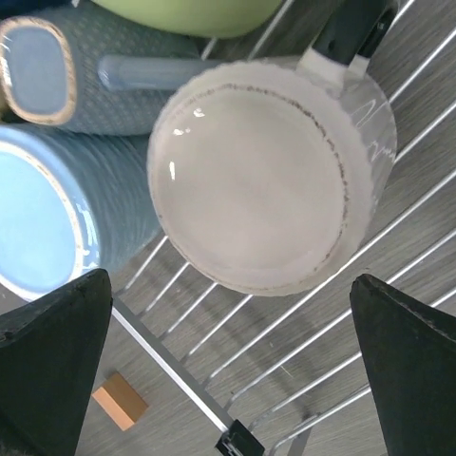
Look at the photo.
Picture this frame reflected across its vertical center line. On which side of the pale orange block at pixel (123, 406), right or left, does the white mug at pixel (272, 149) land? Answer: Left.
Tap the white mug at pixel (272, 149) on its side nearest the light blue cup at pixel (51, 208). Does it scoot right or left as the camera sees it? Answer: Right.
